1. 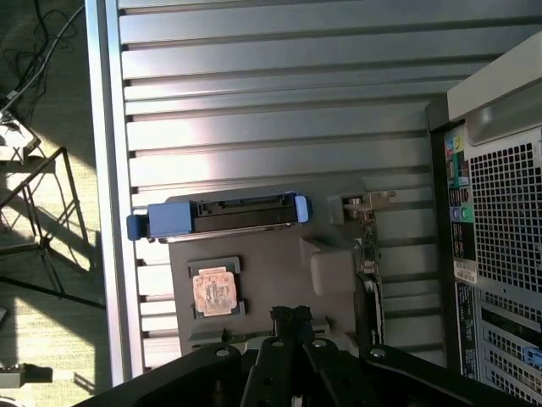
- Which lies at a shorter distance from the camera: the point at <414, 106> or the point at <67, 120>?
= point at <414, 106>
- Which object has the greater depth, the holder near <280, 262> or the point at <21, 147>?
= point at <21, 147>
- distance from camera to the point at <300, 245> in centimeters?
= 36.0
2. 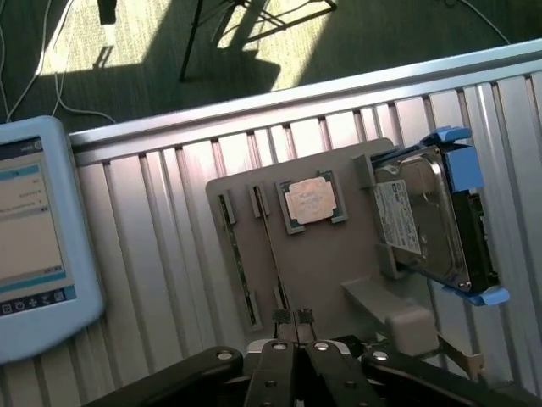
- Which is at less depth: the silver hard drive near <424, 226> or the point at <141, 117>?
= silver hard drive near <424, 226>
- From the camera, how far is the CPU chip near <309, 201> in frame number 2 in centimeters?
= 34.4
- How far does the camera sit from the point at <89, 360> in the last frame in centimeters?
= 35.9
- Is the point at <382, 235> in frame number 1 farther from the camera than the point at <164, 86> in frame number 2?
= no
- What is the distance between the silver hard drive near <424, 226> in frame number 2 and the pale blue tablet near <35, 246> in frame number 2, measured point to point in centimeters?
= 35.6
